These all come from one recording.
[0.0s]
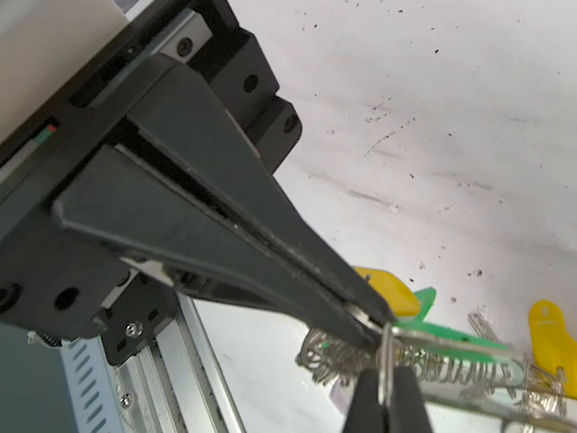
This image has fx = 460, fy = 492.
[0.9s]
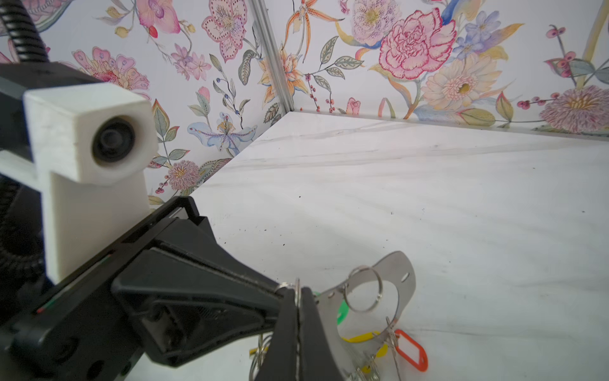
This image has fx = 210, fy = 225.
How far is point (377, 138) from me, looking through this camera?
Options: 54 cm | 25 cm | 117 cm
54 cm
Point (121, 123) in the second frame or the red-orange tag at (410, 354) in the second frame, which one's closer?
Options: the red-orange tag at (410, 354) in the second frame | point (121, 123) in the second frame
point (121, 123) in the second frame
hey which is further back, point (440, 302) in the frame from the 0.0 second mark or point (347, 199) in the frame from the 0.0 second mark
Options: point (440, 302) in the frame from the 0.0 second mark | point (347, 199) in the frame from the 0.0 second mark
point (347, 199) in the frame from the 0.0 second mark
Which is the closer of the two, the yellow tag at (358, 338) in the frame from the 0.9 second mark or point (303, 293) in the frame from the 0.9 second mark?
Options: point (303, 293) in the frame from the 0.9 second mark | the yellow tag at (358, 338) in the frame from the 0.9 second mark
point (303, 293) in the frame from the 0.9 second mark
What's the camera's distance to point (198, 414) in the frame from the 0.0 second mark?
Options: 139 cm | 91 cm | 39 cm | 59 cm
39 cm
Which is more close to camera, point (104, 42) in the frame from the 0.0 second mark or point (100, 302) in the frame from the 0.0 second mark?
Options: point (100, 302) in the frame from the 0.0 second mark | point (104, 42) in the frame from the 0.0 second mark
point (104, 42) in the frame from the 0.0 second mark
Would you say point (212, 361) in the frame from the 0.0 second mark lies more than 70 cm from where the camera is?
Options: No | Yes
No
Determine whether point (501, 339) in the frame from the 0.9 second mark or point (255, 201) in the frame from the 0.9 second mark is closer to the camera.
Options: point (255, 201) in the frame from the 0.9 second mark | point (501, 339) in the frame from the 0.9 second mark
point (501, 339) in the frame from the 0.9 second mark
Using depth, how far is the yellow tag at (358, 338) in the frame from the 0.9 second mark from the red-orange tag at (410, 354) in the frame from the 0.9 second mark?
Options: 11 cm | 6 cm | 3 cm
6 cm
